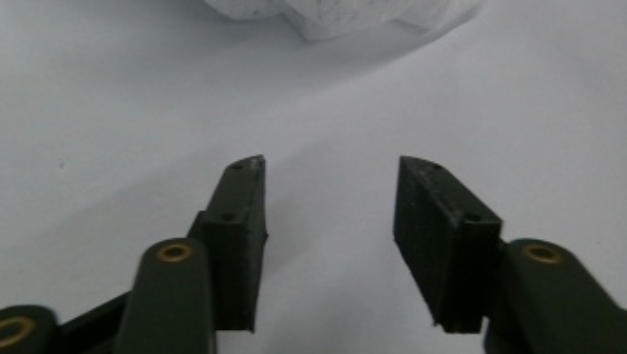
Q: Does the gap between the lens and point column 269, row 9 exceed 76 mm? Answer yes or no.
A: yes
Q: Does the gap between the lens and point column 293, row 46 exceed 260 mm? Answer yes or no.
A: no
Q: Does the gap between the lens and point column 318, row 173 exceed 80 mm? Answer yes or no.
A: yes
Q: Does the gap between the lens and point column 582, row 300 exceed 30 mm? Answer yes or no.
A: yes
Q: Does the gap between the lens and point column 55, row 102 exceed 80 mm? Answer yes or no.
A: yes
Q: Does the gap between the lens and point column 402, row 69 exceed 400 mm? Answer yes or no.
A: no
